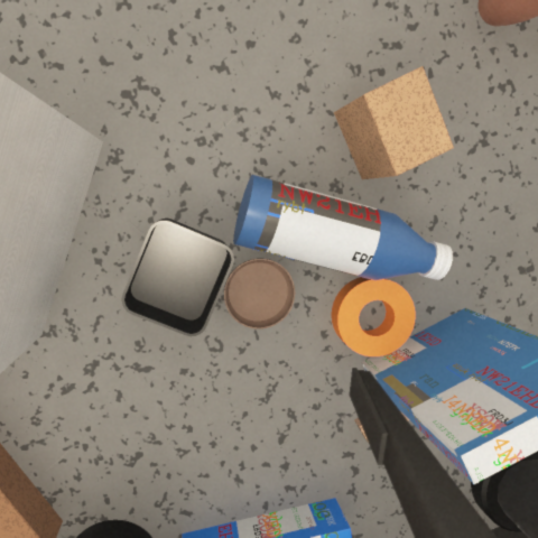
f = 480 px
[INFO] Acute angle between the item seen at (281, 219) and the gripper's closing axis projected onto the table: 15°
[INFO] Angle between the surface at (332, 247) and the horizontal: 21°
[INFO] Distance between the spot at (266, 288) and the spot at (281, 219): 82 mm
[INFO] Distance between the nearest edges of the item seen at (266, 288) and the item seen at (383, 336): 38 mm
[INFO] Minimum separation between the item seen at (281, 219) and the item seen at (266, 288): 10 mm
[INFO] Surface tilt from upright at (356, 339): 90°
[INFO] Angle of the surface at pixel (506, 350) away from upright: 0°
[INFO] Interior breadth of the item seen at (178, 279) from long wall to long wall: 65 mm
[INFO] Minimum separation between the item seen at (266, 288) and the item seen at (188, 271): 5 mm
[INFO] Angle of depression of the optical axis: 77°
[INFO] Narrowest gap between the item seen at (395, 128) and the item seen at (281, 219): 22 mm
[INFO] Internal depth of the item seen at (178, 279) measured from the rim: 43 mm
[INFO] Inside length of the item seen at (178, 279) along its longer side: 73 mm
